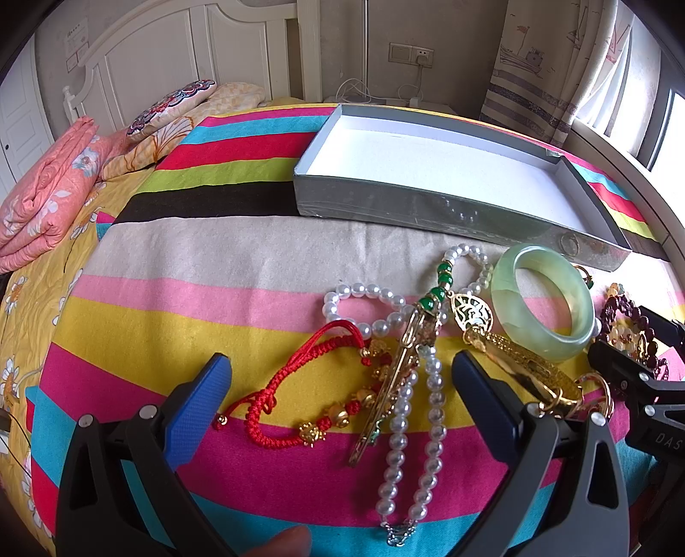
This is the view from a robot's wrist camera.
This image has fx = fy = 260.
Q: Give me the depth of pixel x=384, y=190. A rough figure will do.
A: 15cm
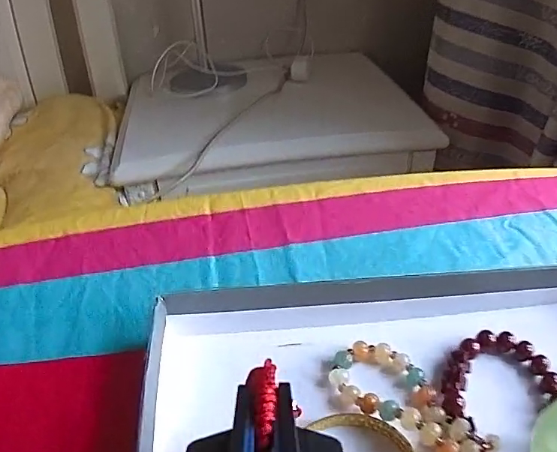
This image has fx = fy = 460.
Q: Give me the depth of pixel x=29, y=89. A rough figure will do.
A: 88cm
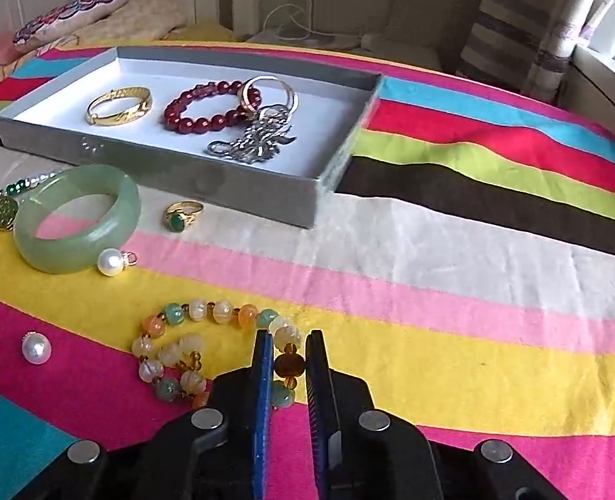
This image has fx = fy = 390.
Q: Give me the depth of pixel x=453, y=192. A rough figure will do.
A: 24cm
